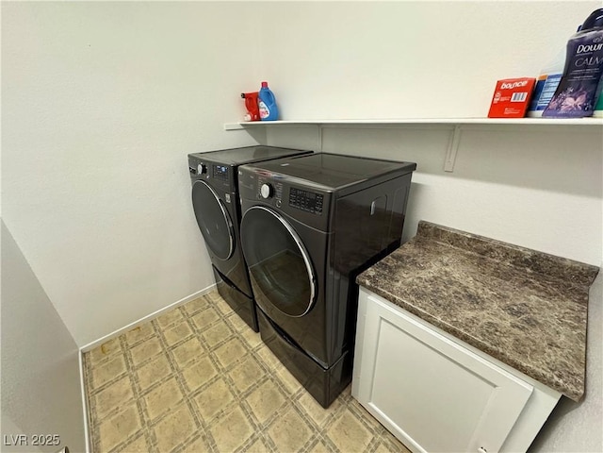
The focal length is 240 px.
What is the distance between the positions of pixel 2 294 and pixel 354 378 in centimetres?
149

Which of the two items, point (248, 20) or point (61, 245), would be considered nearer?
point (61, 245)

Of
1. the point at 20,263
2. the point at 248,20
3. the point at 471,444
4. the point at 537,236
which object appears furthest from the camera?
the point at 248,20

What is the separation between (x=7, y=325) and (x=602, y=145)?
2096 millimetres

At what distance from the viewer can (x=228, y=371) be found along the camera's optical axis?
1496 millimetres

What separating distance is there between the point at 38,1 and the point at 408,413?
244cm

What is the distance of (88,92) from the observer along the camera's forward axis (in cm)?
126

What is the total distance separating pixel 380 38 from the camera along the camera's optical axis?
121 cm

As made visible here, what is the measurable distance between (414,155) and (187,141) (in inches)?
57.8

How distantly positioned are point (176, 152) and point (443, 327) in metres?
1.78

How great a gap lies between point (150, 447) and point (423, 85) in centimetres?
218

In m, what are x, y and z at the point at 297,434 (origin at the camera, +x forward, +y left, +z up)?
(1.19, 0.02, -1.04)

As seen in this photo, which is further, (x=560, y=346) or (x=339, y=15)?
(x=339, y=15)

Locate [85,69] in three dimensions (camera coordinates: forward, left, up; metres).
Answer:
(1.23, 1.12, 0.81)

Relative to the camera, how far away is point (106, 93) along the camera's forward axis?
4.29 feet

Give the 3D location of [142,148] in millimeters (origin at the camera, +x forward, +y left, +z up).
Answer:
(1491, 995, 487)

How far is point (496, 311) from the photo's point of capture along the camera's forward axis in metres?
0.79

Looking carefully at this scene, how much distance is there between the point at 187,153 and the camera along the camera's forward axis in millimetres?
1681

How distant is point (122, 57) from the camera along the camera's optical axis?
1.31 m

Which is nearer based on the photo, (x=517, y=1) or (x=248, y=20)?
(x=517, y=1)

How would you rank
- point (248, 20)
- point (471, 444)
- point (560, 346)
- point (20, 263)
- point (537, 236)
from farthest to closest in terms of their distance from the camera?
point (248, 20) → point (20, 263) → point (537, 236) → point (471, 444) → point (560, 346)

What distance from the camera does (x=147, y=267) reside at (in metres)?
1.73

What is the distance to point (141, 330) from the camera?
1.78 m
